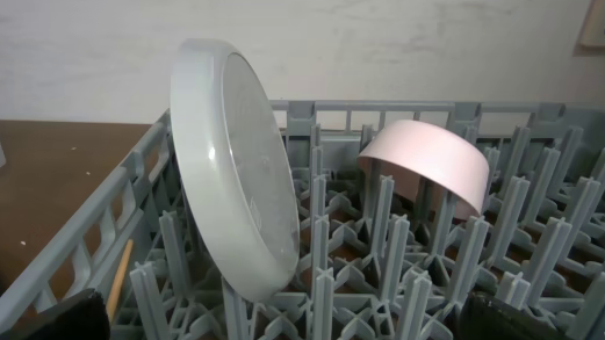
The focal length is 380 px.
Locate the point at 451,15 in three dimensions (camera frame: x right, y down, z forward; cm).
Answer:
(20.7, -21.6, 53.6)

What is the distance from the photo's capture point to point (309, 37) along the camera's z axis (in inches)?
22.19

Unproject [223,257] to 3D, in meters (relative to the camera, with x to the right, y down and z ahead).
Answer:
(-0.040, 0.044, 0.191)

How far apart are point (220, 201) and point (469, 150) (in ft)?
0.744

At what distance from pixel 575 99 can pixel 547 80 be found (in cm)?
5.5

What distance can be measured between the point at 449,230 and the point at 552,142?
232 millimetres

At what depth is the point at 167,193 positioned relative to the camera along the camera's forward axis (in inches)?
15.38

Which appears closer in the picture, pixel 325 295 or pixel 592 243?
pixel 325 295

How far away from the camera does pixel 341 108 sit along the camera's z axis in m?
0.444

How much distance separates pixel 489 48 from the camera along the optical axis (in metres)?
0.554

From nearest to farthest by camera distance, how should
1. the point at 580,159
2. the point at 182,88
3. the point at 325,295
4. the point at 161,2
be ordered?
1. the point at 182,88
2. the point at 325,295
3. the point at 580,159
4. the point at 161,2

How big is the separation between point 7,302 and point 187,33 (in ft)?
1.568

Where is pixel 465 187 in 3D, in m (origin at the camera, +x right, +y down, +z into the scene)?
(0.127, 0.014, 0.301)

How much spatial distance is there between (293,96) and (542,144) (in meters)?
0.347

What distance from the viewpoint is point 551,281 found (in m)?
0.311

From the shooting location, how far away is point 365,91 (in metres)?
0.596

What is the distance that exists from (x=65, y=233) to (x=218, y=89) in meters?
0.136

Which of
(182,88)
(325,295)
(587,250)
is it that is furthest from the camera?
(587,250)

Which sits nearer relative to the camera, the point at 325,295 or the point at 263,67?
the point at 325,295

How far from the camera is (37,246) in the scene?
0.365 m

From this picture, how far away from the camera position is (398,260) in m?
0.273

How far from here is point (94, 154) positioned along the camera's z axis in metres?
0.539

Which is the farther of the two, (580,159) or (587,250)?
(580,159)
